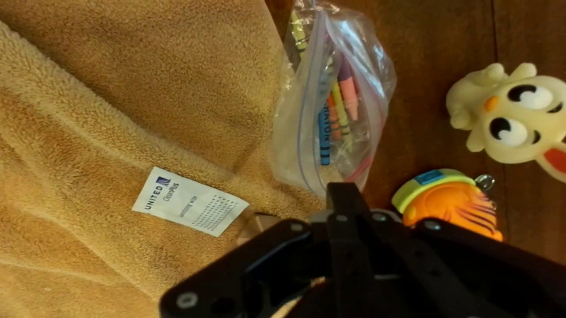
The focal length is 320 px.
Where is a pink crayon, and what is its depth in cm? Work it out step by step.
Position in the image: (345, 74)
Edge pixels: (341, 62), (354, 120)
Span in pixels = √((354 − 341)² + (120 − 62)²) = 59 px
True span ≈ 4.6 cm
Depth = focal length × true span / span in pixels = 320 × 4.6 / 59 = 24.9 cm
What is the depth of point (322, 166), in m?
0.266
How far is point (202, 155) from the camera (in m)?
0.272
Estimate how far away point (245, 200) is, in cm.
27.3
